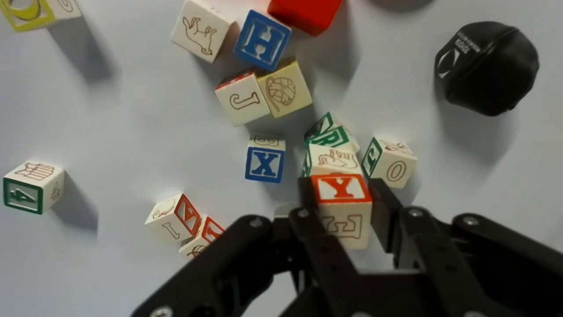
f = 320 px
1. does point (212,94) sit closer to the lens than point (272,293) does
(Y/N)
Y
2. camera to point (216,228) distance pls
No need to be exact. Reply in plain English.
It's roughly 12 in from the lens.
3. Please compute the straight-line distance between point (212,94) and point (12,85). No need to be exact. Reply in plain English.
~6 in
4. Say the depth of point (74,49). No need to be exact. Reply in plain English.
It's 9 in away.
5. Check whether point (20,292) lies at a greater depth than point (97,217). (Y/N)
Y
